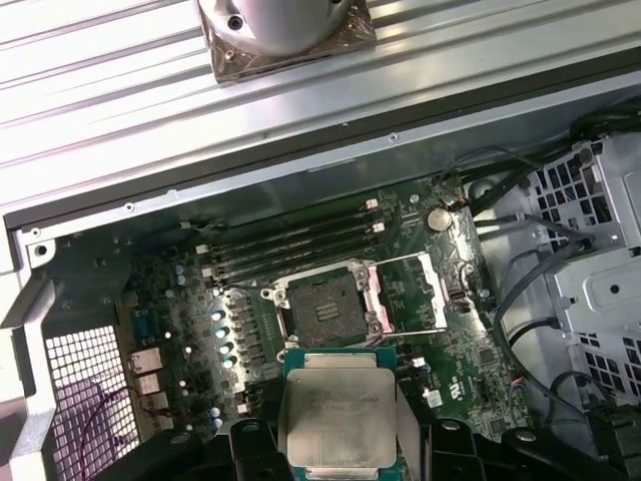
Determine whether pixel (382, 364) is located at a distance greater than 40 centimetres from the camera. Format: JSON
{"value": false}

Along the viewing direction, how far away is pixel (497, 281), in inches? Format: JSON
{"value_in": 13.9}

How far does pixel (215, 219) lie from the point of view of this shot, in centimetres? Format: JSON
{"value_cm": 33.1}

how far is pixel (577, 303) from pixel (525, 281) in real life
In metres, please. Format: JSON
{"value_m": 0.036}

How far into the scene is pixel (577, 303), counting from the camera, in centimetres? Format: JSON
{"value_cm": 25.7}

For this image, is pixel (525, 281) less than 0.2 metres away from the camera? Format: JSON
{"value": false}

